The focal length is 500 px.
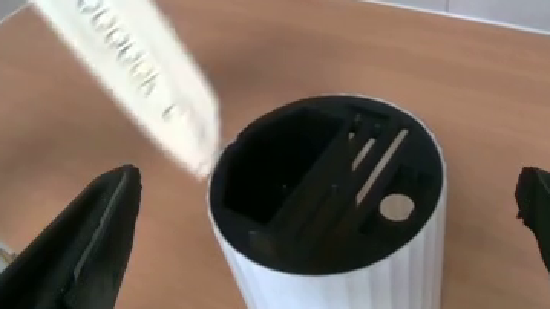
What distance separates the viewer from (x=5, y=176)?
72.4cm

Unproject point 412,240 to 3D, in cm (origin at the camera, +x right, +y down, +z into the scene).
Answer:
(8.0, 5.0, 28.3)

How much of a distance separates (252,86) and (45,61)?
45.1 centimetres

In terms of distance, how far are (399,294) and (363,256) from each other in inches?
1.84

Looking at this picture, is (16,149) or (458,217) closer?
(458,217)

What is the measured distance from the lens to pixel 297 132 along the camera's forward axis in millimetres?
359

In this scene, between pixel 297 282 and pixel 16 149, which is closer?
pixel 297 282

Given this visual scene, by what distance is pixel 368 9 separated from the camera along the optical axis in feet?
2.621

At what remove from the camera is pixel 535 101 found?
1.884 ft

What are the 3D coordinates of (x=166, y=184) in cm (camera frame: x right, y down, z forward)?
(-13.4, 3.7, 62.4)

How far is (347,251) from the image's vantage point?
287 millimetres

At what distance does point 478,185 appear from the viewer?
508 millimetres

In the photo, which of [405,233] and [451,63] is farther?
[451,63]

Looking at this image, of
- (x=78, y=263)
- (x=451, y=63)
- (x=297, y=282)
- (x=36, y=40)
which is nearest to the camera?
(x=78, y=263)

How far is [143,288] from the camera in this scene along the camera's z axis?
0.521 m

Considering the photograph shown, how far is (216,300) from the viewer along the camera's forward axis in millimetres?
488

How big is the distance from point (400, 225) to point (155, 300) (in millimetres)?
312

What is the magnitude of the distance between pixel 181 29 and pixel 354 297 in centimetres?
70.9

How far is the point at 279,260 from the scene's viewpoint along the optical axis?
0.290m

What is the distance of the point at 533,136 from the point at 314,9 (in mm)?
430

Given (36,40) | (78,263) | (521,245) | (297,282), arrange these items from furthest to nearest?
(36,40)
(521,245)
(297,282)
(78,263)

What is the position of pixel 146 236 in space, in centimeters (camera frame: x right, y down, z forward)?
(-14.5, 9.3, 56.8)

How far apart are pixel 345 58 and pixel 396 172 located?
434 mm
